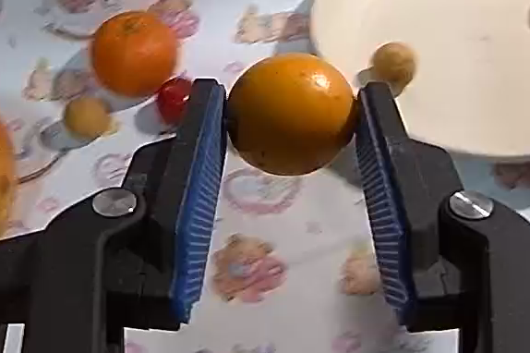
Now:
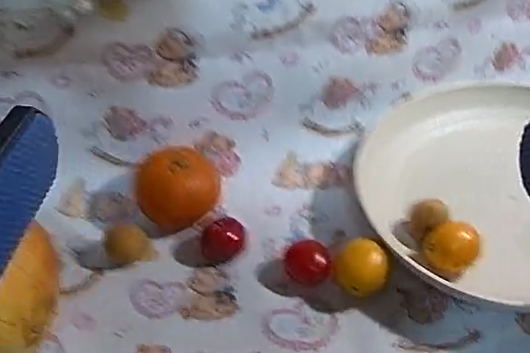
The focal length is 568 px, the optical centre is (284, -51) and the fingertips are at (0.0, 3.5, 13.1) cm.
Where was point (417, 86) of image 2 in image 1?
out of view
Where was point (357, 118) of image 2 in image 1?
out of view
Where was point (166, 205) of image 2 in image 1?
[119, 73]
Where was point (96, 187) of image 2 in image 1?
[59, 65]
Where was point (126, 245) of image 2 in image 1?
[82, 120]
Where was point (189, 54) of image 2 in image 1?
out of view
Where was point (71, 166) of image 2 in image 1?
[31, 48]
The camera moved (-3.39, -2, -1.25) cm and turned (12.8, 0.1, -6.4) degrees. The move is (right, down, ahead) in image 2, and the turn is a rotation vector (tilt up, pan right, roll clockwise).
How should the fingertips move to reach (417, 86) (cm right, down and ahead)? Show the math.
Same point in image 1: out of view, so can't triangulate
Depth ≈ 37.1 cm
Right of the camera ≈ 9.1 cm
Down from the camera ≈ 9.3 cm
From the fingertips = (right, down, depth) - fingertips = (9.1, 9.3, 37.1) - (0.0, 3.5, 13.1) = (9.1, 5.8, 24.0) cm
Between the fingers? no
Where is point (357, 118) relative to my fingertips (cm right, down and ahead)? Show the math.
Same point in image 1: out of view, so can't triangulate
Depth ≈ 36.1 cm
Right of the camera ≈ 4.9 cm
Down from the camera ≈ 11.2 cm
From the fingertips = (right, down, depth) - fingertips = (4.9, 11.2, 36.1) - (0.0, 3.5, 13.1) = (4.9, 7.7, 23.0) cm
Between the fingers? no
